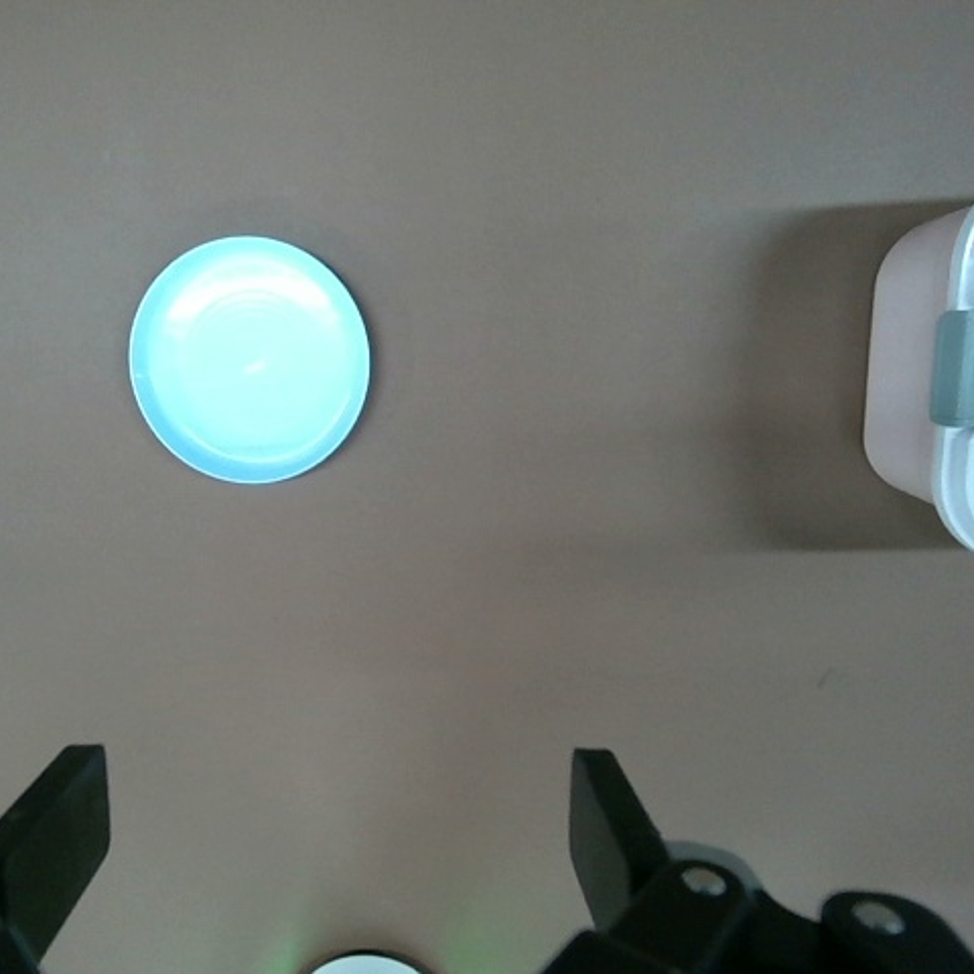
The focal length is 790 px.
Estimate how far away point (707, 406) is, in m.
0.598
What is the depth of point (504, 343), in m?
0.599
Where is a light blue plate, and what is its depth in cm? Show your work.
Pixel: (250, 360)
Edges: (250, 236), (250, 483)
Apparent size = 483 − 236 = 247 px
Real size ≈ 18.6 cm
Depth = focal length × real size / apparent size = 790 × 18.6 / 247 = 59.5 cm
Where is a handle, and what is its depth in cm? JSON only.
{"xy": [970, 388], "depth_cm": 43.3}
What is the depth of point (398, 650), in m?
0.651
